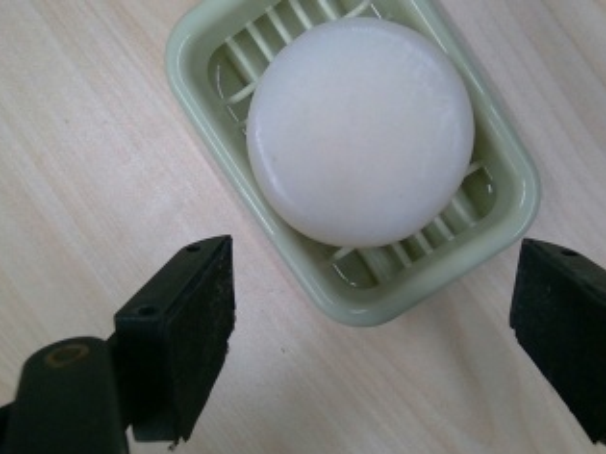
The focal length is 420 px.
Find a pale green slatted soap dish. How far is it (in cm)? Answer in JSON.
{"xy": [503, 168], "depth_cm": 13.2}
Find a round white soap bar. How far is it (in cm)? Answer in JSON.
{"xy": [360, 131], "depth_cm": 11.5}
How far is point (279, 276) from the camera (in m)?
0.175
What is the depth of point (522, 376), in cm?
17.1
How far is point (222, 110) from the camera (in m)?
0.141
